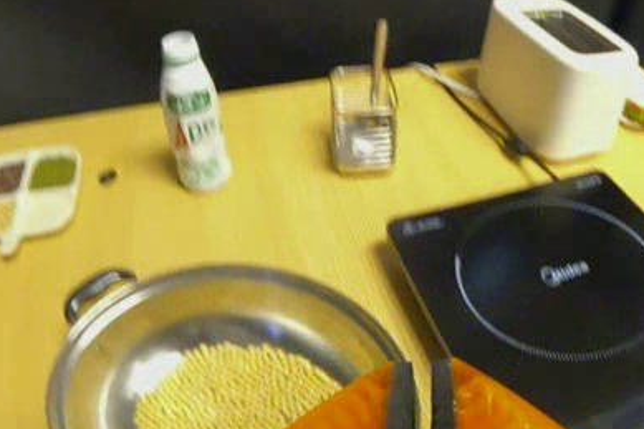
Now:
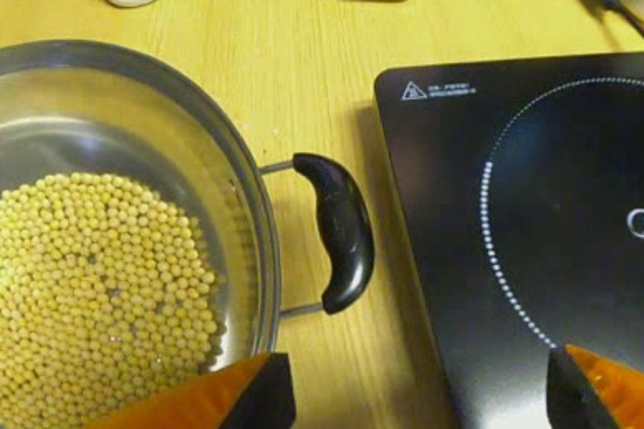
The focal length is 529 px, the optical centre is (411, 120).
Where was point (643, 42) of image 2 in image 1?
[546, 175]
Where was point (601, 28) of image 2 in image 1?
[519, 170]
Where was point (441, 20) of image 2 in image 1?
[415, 182]
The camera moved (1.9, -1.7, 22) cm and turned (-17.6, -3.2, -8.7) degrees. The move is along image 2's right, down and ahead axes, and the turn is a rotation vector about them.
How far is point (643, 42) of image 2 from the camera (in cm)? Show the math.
Match in image 1: (546, 175)
Lens distortion: too large to triangulate
Depth by eye ≈ 39.9 cm
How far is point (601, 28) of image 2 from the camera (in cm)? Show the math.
Match in image 1: (519, 170)
Lens distortion: too large to triangulate
Depth by eye ≈ 40.8 cm
